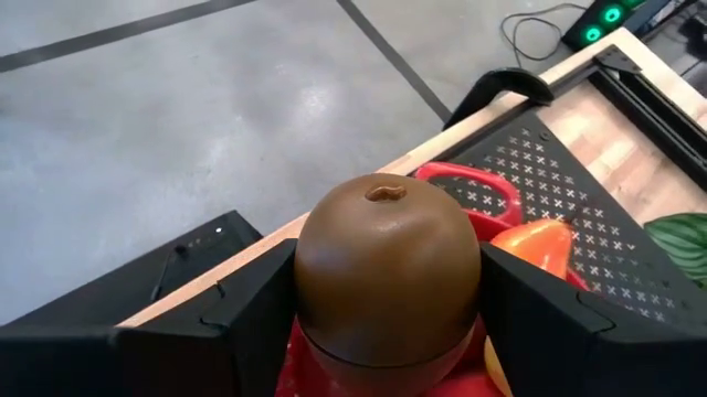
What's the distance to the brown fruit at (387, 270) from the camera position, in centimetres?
approx. 8.1 centimetres
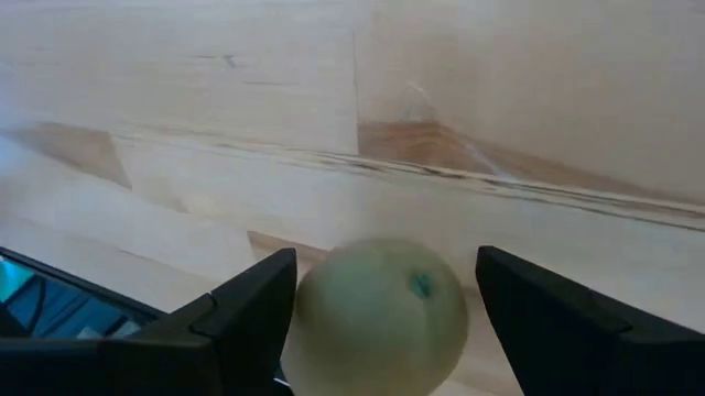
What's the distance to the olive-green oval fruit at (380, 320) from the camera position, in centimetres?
approx. 9.8 centimetres
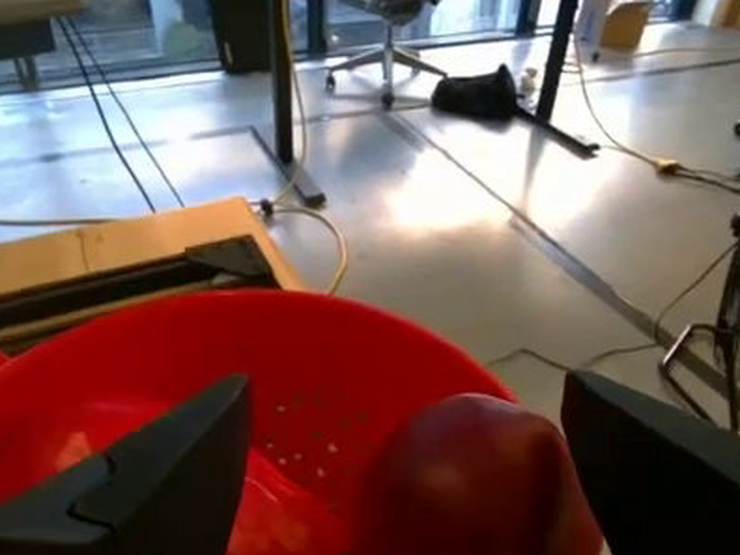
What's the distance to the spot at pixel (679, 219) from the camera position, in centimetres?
approx. 234.0 centimetres
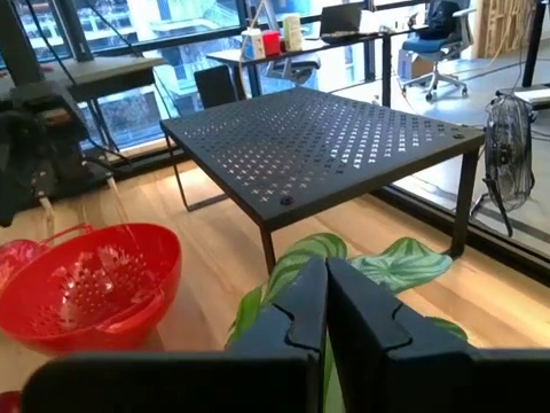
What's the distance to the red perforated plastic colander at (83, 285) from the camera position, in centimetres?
approx. 35.8 centimetres
